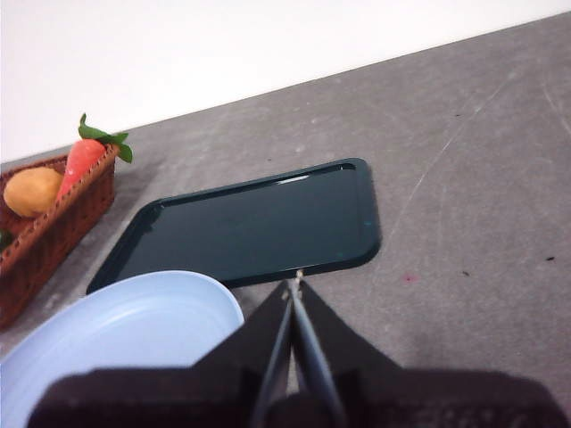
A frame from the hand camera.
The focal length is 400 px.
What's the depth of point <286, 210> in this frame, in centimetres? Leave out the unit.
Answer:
39.1
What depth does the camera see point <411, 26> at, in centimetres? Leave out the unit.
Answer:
66.1
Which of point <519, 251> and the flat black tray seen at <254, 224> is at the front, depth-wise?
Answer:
point <519, 251>
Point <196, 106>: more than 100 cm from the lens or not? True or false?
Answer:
false
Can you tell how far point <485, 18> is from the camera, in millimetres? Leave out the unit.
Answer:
649
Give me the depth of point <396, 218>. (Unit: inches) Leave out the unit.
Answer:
13.4
